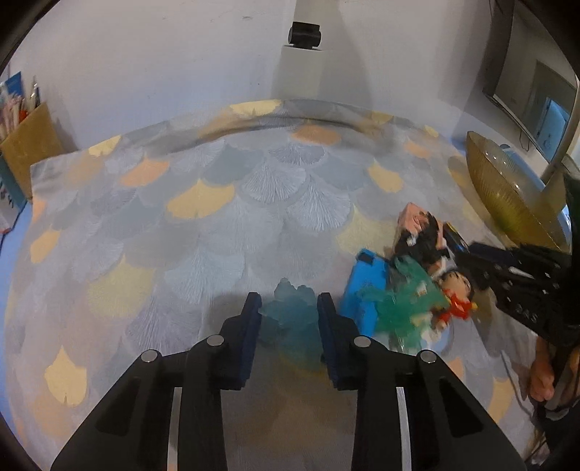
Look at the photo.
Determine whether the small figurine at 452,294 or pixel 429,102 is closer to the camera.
small figurine at 452,294
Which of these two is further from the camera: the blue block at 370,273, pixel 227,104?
pixel 227,104
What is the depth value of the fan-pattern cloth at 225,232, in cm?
15.4
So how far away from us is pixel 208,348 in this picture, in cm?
6.9
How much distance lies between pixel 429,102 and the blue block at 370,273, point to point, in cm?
41.5
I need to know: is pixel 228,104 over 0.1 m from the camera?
yes
